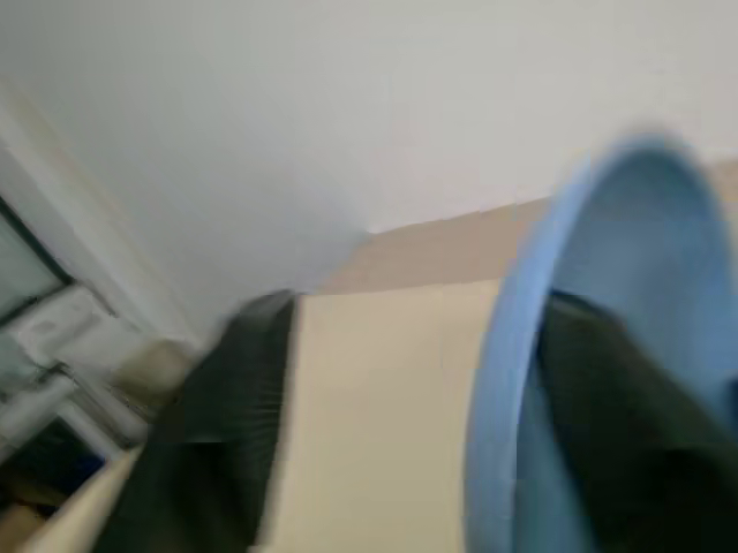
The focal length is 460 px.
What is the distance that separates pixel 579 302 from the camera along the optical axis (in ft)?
0.26

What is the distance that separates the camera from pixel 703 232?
0.490ft

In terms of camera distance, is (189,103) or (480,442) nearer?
(480,442)

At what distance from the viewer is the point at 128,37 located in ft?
2.73

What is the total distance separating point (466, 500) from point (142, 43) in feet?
3.21

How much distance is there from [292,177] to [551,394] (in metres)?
0.80

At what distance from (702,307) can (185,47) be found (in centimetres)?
87.1

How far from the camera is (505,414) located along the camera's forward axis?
2.96 inches

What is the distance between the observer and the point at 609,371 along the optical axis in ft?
0.23

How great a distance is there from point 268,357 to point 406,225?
706 mm

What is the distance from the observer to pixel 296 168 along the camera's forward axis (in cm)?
81.7

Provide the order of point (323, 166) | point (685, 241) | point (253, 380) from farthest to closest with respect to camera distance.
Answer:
1. point (323, 166)
2. point (685, 241)
3. point (253, 380)

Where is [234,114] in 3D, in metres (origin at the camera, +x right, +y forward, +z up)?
(-0.233, 0.816, 0.292)

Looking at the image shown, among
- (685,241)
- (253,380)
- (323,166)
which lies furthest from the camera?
(323,166)

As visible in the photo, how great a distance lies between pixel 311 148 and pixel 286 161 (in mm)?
68

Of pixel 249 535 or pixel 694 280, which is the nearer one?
pixel 249 535

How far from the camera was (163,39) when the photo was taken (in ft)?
2.63

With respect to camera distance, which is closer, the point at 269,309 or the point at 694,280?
the point at 269,309

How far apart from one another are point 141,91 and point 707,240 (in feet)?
3.29

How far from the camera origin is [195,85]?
0.82 meters

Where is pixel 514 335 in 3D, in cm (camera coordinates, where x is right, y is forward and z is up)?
(2.6, 7.9, -1.0)

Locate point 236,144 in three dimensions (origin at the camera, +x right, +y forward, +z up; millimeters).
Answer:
(-239, 856, 249)

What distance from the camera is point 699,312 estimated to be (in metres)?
0.15
